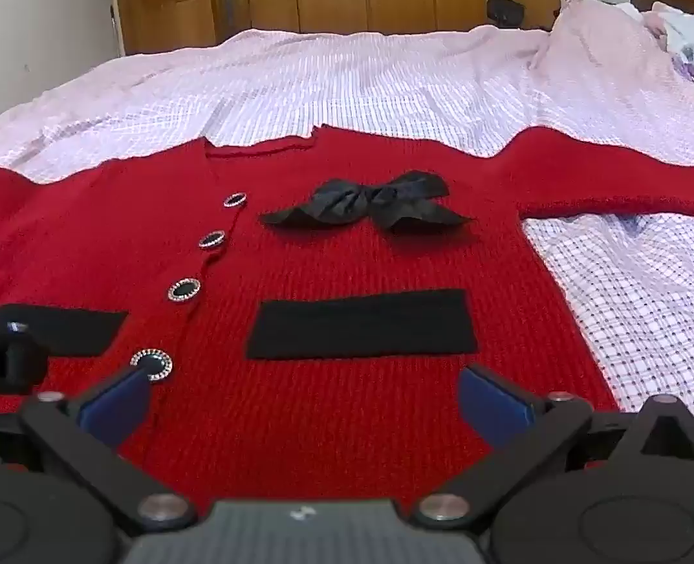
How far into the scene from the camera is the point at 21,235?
0.38m

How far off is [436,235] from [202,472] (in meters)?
0.23

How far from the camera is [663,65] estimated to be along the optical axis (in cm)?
77.6

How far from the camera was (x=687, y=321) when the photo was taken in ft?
0.74

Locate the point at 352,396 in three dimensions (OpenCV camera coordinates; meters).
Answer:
(0.003, 0.053, 0.218)

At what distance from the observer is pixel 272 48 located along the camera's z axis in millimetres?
1221

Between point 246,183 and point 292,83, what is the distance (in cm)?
41.7

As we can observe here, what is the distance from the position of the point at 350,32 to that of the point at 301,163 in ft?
7.73

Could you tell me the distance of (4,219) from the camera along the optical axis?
0.41m

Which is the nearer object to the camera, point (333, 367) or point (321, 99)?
point (333, 367)

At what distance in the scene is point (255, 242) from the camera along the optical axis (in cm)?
35.2

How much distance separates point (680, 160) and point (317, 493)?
1.789 ft

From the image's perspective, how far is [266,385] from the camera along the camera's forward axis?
226mm

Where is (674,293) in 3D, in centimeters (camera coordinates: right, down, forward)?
(20.8, 1.0, 25.4)

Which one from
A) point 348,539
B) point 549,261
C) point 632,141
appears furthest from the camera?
point 632,141

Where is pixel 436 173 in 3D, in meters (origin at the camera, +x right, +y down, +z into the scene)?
(0.084, -0.099, 0.434)

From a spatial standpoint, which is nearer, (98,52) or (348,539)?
(348,539)

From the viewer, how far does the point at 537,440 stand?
0.239ft

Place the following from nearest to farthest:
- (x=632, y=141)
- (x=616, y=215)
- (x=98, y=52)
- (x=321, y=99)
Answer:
(x=616, y=215)
(x=632, y=141)
(x=321, y=99)
(x=98, y=52)

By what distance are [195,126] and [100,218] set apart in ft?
0.87

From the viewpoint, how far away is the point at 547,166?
40.4 centimetres

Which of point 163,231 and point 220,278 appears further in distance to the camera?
point 163,231

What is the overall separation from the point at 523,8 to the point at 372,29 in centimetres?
90.9
